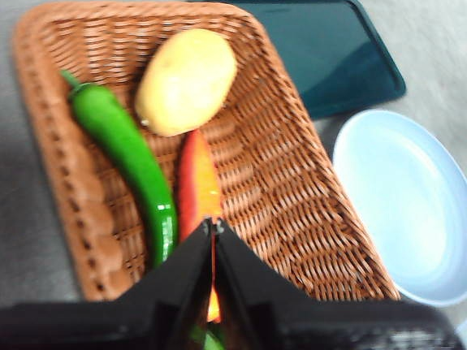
### Dragging the green chili pepper seen at <131, 162> to the left in the image: toward the centre or away from the centre?
away from the centre

### The dark green tray seen at <338, 50> sits toward which compass direction, west or east, if this photo was taken with the camera level and looking north?
east

### With the camera held level facing north, which way from centre lies the green chili pepper seen at <131, 162>, east or west?
west

